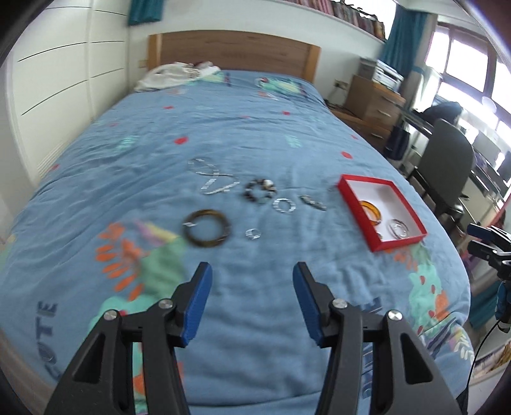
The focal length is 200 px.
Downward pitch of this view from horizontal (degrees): 46
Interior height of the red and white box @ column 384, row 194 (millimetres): 30
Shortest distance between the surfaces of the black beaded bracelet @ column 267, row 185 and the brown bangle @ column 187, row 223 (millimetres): 67
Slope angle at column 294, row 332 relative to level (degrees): 0
